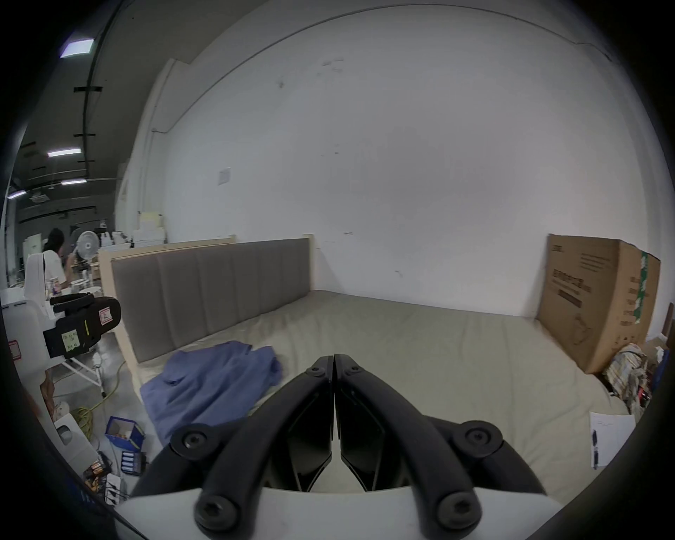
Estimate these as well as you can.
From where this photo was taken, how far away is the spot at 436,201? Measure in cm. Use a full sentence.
Looking through the camera, the spot at 436,201 is about 99 cm away.
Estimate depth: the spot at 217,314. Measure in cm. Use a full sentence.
Looking through the camera, the spot at 217,314 is about 72 cm away.
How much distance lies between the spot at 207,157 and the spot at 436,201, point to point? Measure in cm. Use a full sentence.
The actual distance between the spot at 207,157 and the spot at 436,201 is close to 253 cm.
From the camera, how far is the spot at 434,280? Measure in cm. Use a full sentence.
The spot at 434,280 appears at a camera distance of 107 cm.
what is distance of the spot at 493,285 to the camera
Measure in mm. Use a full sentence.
In this image, the depth of the spot at 493,285 is roughly 905 mm.
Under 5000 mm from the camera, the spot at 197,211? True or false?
true
